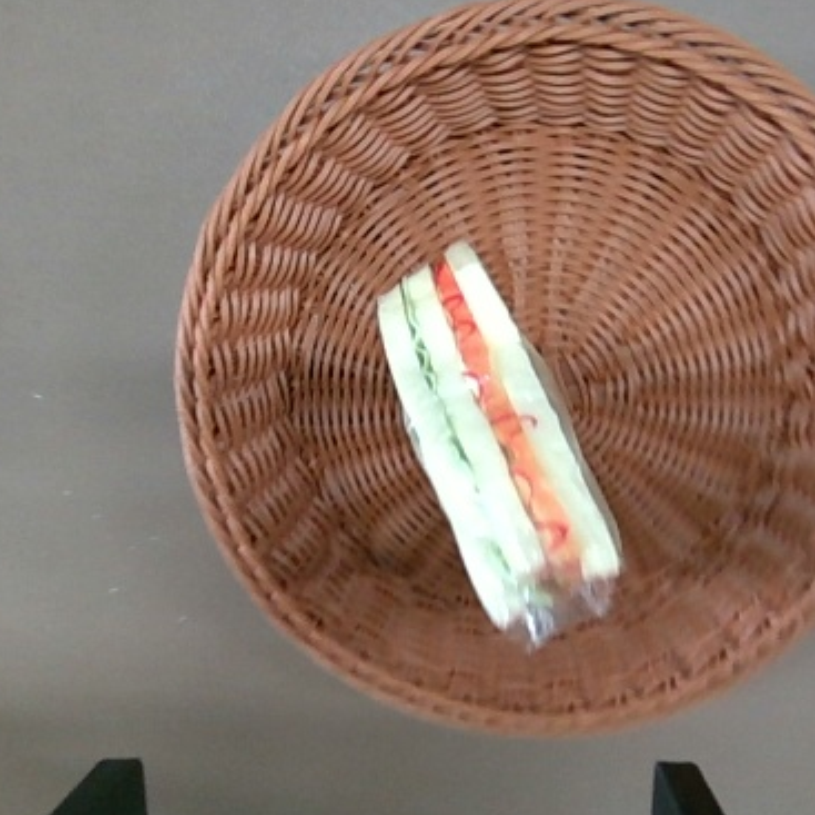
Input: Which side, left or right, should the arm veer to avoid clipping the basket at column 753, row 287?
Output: left
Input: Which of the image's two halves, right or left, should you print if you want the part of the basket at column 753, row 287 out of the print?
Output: left
